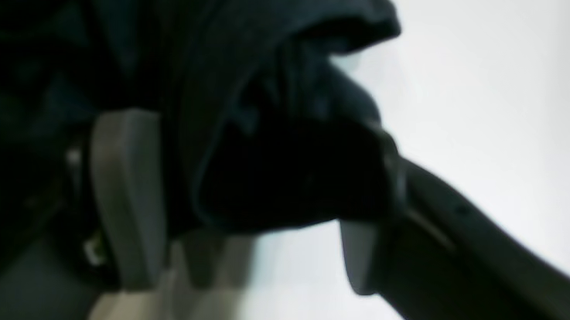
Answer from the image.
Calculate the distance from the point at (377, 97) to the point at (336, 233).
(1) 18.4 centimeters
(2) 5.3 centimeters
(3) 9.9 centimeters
(2)
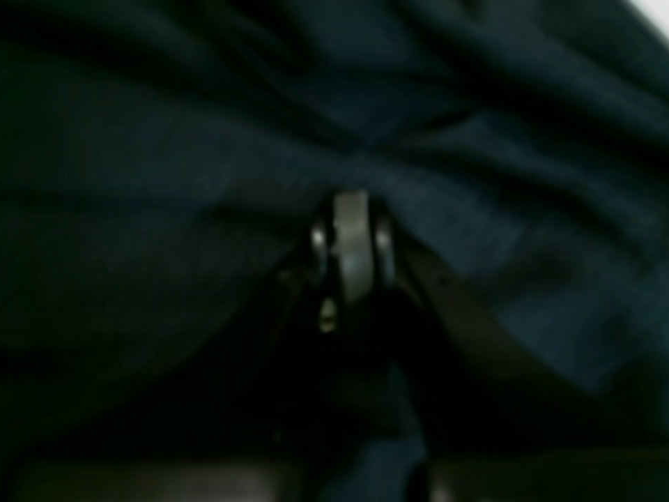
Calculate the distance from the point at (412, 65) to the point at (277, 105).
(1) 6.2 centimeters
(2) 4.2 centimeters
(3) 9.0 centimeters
(2)
